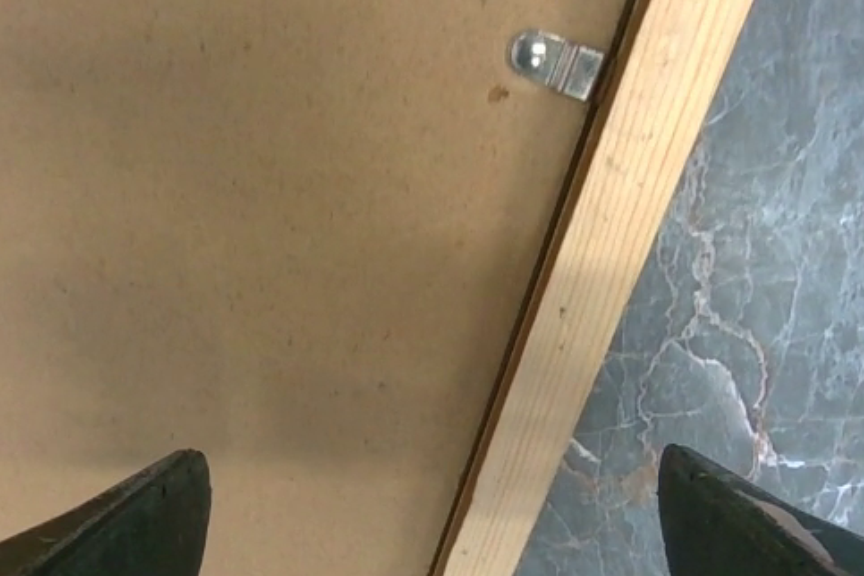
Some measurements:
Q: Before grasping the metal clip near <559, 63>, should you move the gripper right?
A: yes
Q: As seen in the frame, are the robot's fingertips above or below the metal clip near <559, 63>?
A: below
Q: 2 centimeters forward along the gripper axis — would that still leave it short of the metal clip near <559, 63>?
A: yes
